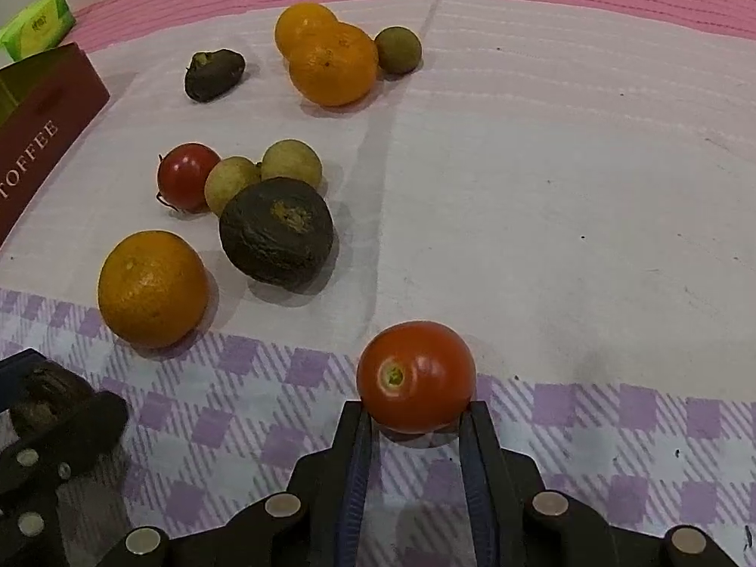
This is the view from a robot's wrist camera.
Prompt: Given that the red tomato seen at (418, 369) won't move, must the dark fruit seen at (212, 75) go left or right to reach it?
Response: right

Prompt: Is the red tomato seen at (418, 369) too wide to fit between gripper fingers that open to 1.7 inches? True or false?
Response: false

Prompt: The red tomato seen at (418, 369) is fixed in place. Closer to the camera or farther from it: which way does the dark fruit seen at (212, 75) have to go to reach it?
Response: closer

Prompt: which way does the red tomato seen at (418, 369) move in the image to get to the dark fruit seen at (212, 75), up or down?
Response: up

